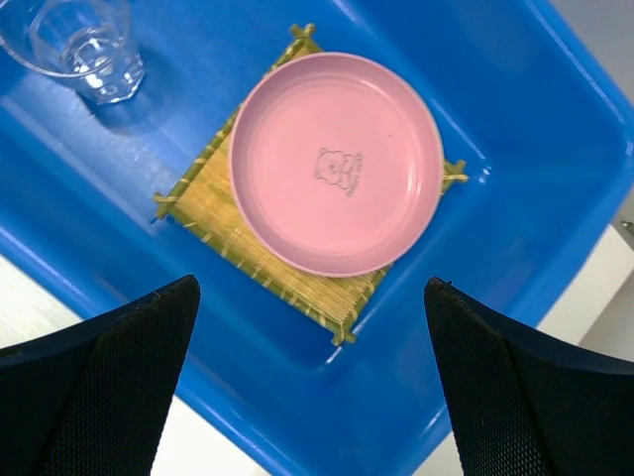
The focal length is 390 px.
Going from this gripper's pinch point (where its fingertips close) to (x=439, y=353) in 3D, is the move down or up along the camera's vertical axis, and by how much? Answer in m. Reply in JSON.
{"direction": "down", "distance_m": 0.020}

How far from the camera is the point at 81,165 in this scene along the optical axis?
337mm

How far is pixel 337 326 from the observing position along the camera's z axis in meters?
0.367

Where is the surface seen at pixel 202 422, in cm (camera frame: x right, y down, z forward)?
(-11.7, 17.9, 36.7)

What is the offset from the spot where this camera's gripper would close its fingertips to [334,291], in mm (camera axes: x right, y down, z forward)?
(14, 35, 228)

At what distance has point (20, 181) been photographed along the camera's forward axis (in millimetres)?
261

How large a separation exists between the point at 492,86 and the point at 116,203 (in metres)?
0.354

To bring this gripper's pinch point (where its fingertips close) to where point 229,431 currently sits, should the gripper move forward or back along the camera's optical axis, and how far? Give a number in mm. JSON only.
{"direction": "forward", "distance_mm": 86}

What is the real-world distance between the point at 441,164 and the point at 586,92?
0.411 feet

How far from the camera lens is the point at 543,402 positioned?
67mm

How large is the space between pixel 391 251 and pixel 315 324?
10.4 centimetres

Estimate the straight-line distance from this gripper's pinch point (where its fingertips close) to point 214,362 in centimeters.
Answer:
15.0

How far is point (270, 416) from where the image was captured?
0.860 ft

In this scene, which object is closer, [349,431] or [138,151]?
[349,431]

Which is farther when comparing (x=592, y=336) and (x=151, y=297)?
(x=592, y=336)

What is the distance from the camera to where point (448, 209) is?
0.413 meters

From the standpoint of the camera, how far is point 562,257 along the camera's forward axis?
0.939ft

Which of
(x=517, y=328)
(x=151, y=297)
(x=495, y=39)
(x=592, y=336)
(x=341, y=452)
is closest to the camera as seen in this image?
(x=517, y=328)

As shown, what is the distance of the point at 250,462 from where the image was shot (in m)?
0.379

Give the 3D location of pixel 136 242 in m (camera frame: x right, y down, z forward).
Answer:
(-0.167, 0.006, 0.341)

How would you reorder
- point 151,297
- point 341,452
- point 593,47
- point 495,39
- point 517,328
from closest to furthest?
point 517,328 < point 151,297 < point 341,452 < point 495,39 < point 593,47

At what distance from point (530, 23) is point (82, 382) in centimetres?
34.5

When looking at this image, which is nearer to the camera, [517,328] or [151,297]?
[517,328]

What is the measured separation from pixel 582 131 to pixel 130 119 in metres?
0.388

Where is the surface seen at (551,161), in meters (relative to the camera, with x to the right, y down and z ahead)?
(0.206, -0.068, 0.352)

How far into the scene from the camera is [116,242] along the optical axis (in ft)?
1.031

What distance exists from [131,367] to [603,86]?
354 mm
